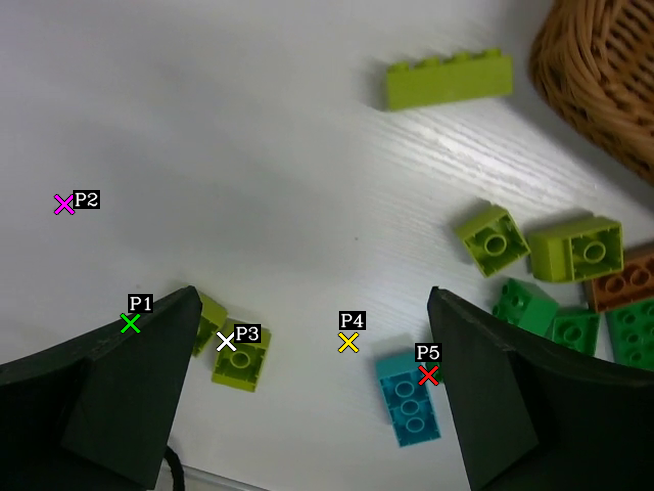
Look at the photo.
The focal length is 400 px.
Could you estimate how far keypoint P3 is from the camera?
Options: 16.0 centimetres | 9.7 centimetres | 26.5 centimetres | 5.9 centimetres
26.5 centimetres
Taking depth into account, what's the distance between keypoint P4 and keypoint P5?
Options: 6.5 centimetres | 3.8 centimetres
6.5 centimetres
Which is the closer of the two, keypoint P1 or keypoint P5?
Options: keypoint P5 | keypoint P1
keypoint P1
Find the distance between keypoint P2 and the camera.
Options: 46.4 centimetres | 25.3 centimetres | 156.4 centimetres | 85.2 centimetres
25.3 centimetres
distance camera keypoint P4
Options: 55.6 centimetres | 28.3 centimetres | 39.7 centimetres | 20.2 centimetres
28.3 centimetres
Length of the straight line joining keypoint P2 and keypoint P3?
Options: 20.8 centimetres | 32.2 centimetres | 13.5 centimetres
13.5 centimetres
